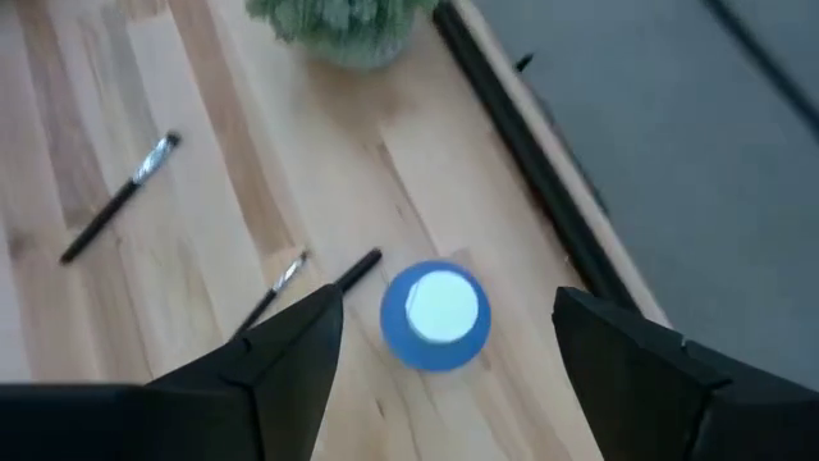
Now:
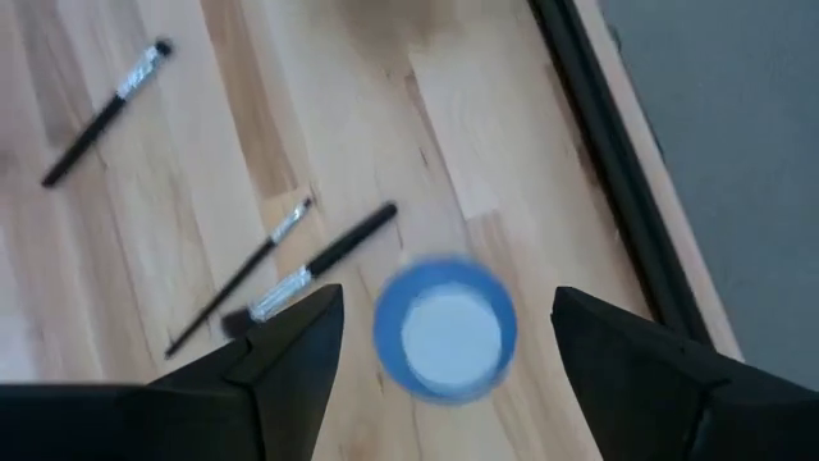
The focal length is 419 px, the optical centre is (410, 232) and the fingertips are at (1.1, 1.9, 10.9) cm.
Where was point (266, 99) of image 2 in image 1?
[263, 174]
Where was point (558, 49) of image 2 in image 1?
[499, 119]
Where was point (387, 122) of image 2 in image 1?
[366, 184]
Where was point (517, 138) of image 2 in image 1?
[475, 190]
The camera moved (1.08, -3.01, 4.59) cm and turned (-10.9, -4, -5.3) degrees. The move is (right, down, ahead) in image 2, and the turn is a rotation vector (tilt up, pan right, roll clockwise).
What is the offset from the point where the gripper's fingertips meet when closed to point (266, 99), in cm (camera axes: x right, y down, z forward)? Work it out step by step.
Match in image 1: (263, 174)
Lens distortion: small
Without the rotation = (263, 174) rotated by (10.9, 4, 5.3) degrees = (299, 79)
Disparity in x = 299 − 266 = 33 px
Pixels from centre = 299 − 410 = -111 px
Depth = (focal length × move right − pixels from centre × move ahead) / disparity = (419 × 1.08 − (-111) × 4.59) / 33 = (452.52 − (-509.49)) / 33 = 962.01 / 33 = 29.2 cm
Right of the camera = (x − centre x) × depth / focal length = (266 − 410) × 29.2 / 419 = -10.0 cm
Down from the camera = (y − centre y) × depth / focal length = (99 − 232) × 29.2 / 419 = -9.3 cm
From the fingertips = (right, down, depth) − fingertips = (-10.0, -9.3, 29.2) − (1.1, 1.9, 10.9) = (-11.1, -11.2, 18.3) cm
Is that point where the fingertips would close? no
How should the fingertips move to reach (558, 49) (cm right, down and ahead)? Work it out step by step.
Match in image 1: (499, 119)
Lens distortion: small
Without the rotation = (499, 119) rotated by (10.9, 4, 5.3) degrees = (553, 36)
Disparity in y = 36 − 49 = -13 px
Pixels from centre = 36 − 232 = -196 px
Depth = (focal length × move down − pixels from centre × move ahead) / disparity = (419 × (-3.01) − (-196) × 4.59) / (-13) = (-1261.19 − (-899.64)) / (-13) = -361.55 / (-13) = 27.8 cm
Right of the camera ≈ 9.9 cm
Down from the camera ≈ -12.2 cm
From the fingertips = (right, down, depth) − fingertips = (9.9, -12.2, 27.8) − (1.1, 1.9, 10.9) = (8.8, -14.1, 16.9) cm
Is that point where the fingertips would close? no
